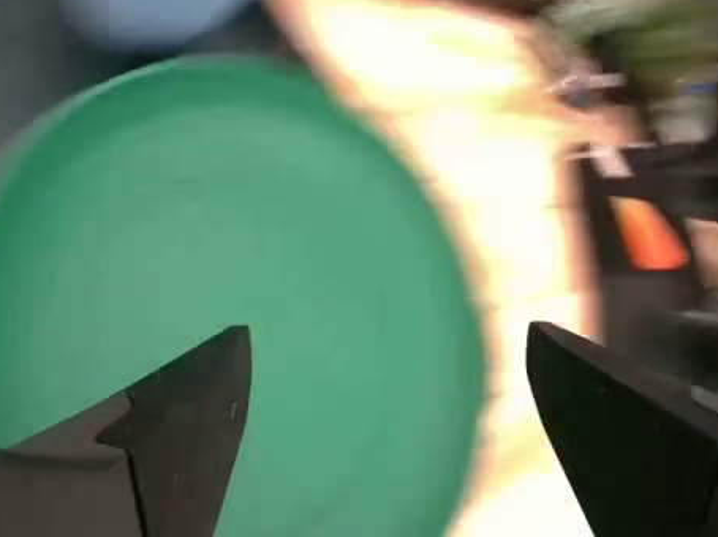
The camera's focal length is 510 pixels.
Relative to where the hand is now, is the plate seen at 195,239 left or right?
left
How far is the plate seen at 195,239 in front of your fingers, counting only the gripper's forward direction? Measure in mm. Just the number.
121
